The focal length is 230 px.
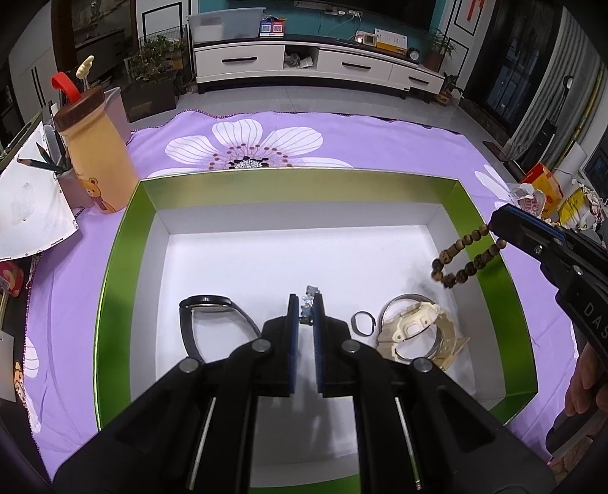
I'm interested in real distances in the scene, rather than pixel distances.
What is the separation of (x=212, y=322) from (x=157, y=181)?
0.371ft

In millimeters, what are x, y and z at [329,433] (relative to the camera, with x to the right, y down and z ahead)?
(18, 137, 123)

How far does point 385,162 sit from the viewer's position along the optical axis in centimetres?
29.8

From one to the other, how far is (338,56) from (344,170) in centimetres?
167.2

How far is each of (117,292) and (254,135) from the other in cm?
26.9

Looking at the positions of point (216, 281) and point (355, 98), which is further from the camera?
point (355, 98)

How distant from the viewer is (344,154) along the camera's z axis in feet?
0.969

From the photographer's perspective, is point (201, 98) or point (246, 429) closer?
point (246, 429)

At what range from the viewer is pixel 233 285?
0.180m

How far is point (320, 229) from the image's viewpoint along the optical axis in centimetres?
21.7

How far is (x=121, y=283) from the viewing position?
11.1 cm

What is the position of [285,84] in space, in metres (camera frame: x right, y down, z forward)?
(-0.137, -1.131, 1.421)

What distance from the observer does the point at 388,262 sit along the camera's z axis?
0.676ft

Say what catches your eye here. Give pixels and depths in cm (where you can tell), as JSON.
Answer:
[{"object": "purple flowered cloth", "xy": [380, 141], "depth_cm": 32.9}, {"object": "thin metal bangle", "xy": [399, 304]}, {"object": "black watch", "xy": [207, 315], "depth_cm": 16.3}, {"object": "shallow green box", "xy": [118, 274], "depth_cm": 10.9}, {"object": "cream watch", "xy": [414, 333], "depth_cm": 13.4}, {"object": "small dark ring", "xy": [364, 323]}]

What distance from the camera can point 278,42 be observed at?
1.105 m

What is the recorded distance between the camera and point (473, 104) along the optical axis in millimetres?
1780

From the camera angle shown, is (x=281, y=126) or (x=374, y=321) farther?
(x=281, y=126)

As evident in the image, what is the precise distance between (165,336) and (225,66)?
1.653 metres
